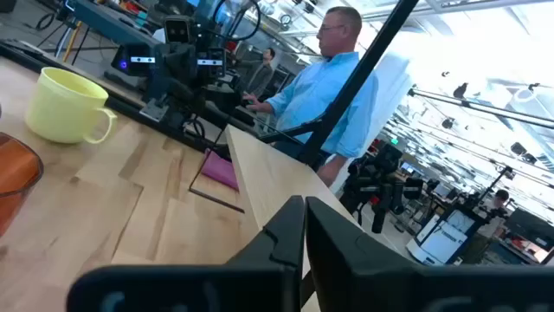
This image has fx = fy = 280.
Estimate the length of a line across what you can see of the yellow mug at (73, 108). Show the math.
Physical size ≈ 10.6 cm
Edges: (62, 142), (85, 78)
Size in pixels = √((85 − 62)² + (142 − 78)²) = 68 px
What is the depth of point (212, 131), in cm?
85.2
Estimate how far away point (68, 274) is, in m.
0.257
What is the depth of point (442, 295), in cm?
3.5
